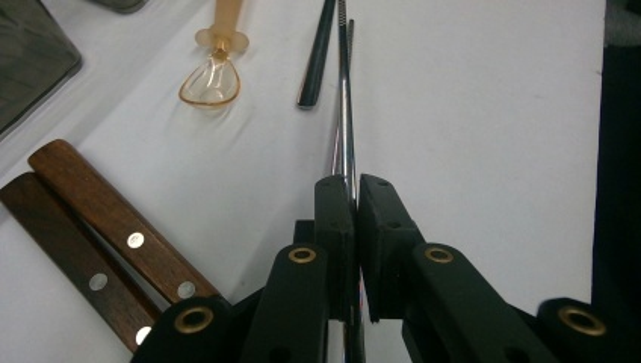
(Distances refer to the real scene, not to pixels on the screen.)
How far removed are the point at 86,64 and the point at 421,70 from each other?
0.180 metres

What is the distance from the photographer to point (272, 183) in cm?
14.5

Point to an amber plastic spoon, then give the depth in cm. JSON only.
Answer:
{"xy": [212, 71], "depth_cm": 16.9}

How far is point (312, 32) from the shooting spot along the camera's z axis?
0.628 ft

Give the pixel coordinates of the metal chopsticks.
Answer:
(345, 114)

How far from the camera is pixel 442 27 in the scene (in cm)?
19.7

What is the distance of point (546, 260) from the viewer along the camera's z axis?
0.135m

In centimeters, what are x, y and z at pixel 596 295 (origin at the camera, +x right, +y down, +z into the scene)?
(11.0, 4.5, 12.9)

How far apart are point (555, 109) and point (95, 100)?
0.236 metres

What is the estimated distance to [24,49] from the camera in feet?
0.471

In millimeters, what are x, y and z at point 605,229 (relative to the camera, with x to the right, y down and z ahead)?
(124, 21, 142)

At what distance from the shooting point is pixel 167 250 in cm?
12.0

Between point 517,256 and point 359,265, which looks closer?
point 359,265

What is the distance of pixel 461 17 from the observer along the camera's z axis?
0.663 ft

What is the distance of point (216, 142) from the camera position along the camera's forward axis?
0.504ft

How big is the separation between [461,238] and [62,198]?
0.162 metres

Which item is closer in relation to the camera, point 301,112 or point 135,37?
point 301,112

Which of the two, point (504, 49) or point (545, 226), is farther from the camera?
point (504, 49)
